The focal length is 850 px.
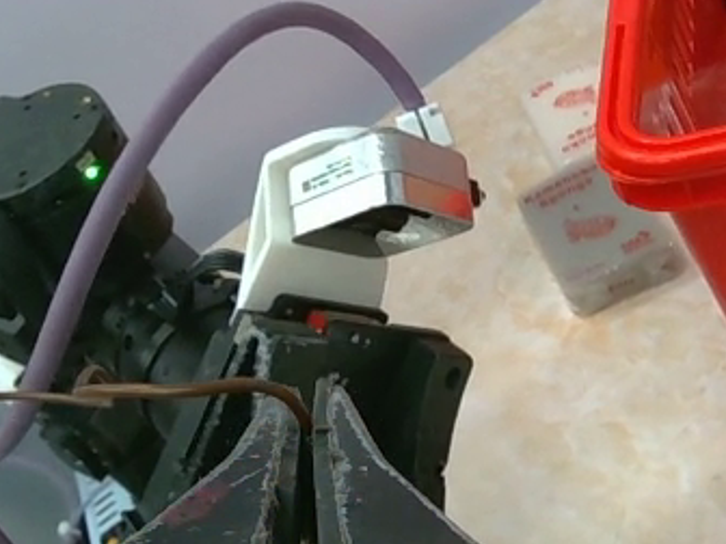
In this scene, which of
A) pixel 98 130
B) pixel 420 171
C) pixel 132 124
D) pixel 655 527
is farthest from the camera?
pixel 132 124

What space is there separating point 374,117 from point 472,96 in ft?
0.44

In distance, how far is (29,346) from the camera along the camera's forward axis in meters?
0.33

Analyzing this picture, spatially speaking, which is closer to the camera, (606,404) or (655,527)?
(655,527)

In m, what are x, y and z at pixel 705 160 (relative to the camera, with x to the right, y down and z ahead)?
(0.095, -0.031, 0.239)

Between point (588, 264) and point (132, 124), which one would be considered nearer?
point (588, 264)

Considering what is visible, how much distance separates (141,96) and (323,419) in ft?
2.28

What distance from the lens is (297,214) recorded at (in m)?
0.24

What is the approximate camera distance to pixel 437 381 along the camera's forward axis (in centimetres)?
27.2

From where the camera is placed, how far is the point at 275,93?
0.82 meters

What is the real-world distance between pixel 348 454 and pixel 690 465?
1.241 feet

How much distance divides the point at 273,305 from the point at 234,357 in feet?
0.07

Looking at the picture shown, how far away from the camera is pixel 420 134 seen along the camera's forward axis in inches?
10.12

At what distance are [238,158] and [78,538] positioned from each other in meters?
0.39

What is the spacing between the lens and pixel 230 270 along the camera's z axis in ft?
1.04

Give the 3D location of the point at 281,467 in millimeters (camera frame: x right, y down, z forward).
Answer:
(-10, 24, 103)

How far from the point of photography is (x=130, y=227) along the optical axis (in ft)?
0.92

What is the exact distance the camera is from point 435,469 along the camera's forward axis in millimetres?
278

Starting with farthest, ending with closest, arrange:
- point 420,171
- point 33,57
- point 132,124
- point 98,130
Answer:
point 132,124 > point 33,57 > point 98,130 > point 420,171

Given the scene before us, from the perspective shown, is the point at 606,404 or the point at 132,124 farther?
the point at 132,124

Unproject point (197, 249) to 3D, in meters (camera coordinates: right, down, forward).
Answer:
(-0.169, -0.023, 0.858)

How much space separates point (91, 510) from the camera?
620 millimetres

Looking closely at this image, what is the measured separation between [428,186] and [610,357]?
12.05 inches
